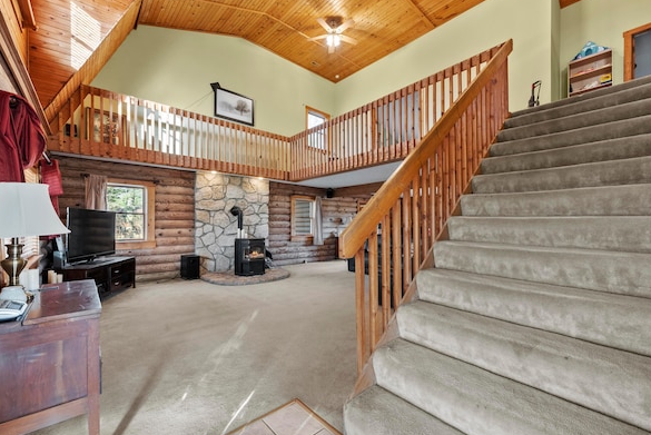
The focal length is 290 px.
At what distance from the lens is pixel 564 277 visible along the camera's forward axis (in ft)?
4.88

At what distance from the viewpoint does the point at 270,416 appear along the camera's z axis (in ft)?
5.42

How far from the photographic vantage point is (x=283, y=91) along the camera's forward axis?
8.02 meters

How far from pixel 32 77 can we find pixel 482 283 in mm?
4634

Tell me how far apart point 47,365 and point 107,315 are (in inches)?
105

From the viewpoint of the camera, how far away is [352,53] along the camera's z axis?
25.1 feet

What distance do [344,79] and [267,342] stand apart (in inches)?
324

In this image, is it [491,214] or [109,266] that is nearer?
[491,214]

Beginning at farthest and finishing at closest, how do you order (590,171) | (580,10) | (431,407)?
1. (580,10)
2. (590,171)
3. (431,407)

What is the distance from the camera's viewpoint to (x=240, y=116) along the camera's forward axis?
717 cm

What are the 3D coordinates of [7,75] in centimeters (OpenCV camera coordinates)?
(-229, -102, 209)

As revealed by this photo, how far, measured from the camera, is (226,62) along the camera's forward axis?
698cm

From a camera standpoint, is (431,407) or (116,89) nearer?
(431,407)

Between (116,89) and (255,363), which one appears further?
(116,89)

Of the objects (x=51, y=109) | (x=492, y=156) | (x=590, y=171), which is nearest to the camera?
(x=590, y=171)

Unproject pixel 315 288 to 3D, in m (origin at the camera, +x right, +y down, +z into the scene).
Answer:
(-0.18, 1.25, 4.99)

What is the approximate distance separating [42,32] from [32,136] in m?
1.20

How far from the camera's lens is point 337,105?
358 inches

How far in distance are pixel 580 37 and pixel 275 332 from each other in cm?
698

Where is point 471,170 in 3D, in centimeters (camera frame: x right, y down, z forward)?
(135, -43, 266)

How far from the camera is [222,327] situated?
311cm

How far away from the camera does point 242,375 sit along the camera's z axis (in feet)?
6.95

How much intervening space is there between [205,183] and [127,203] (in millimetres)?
1478
